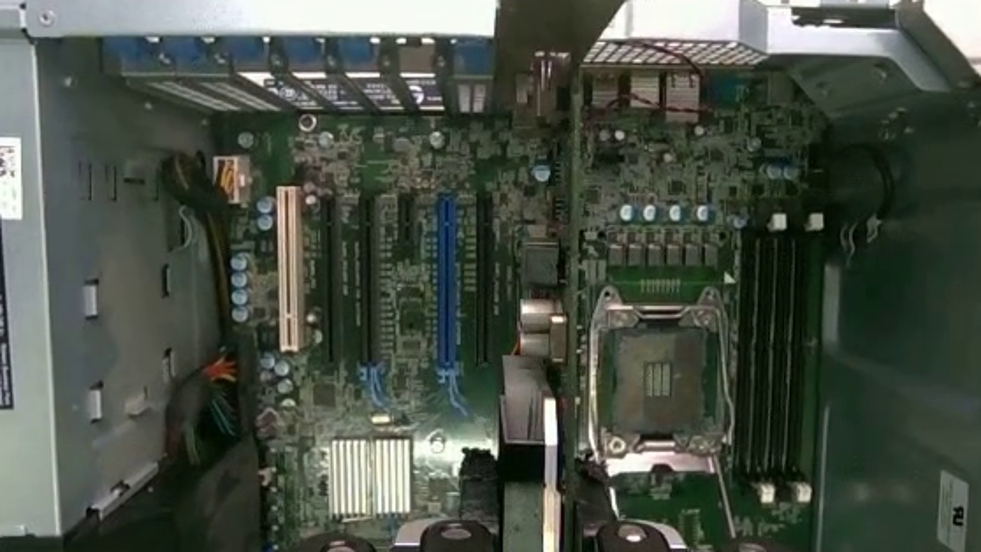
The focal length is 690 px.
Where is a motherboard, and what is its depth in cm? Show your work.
Position in the image: (403, 261)
Endpoints: (231, 310), (816, 310)
Span in pixels = 816 − 231 = 585 px
True span ≈ 31.7 cm
Distance = focal length × true span ÷ span in pixels = 690 × 31.7 ÷ 585 = 37.4 cm
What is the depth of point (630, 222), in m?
0.373
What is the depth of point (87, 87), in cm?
24.4
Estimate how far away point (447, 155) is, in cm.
36.8
